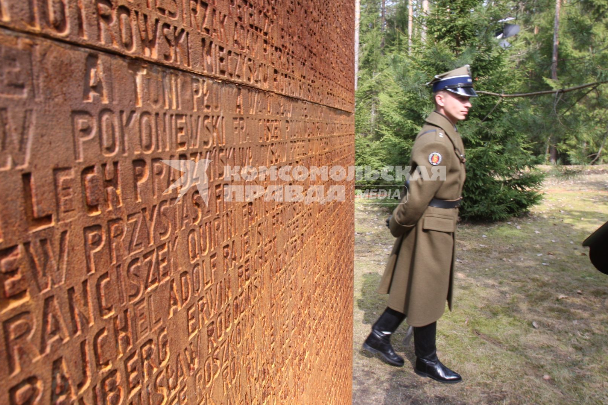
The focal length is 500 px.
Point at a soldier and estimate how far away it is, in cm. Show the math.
Location: (426, 232)
Edge pixels: (402, 364), (454, 70)
Span in the image = sqrt((454 - 402)**2 + (364 - 70)**2) = 299 px
Actual span ~ 169.9 cm
Distance from the camera = focal length * actual span / span in the image = 500 * 169.9 / 299 = 284.1 cm
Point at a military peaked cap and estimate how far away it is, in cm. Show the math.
Location: (455, 82)
Edge pixels: (425, 84), (471, 82)
Span in the image = sqrt((471 - 425)**2 + (84 - 82)**2) = 46 px
Actual span ~ 26.6 cm
Distance from the camera = focal length * actual span / span in the image = 500 * 26.6 / 46 = 289.1 cm
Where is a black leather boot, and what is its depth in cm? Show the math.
Location: (430, 356)
Edge pixels: (417, 326), (443, 382)
Span in the image = sqrt((443 - 417)**2 + (382 - 326)**2) = 62 px
Actual span ~ 36.4 cm
Distance from the camera = focal length * actual span / span in the image = 500 * 36.4 / 62 = 293.5 cm
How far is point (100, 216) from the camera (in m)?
0.943
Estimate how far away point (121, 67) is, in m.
0.973
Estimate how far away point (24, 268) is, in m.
0.853
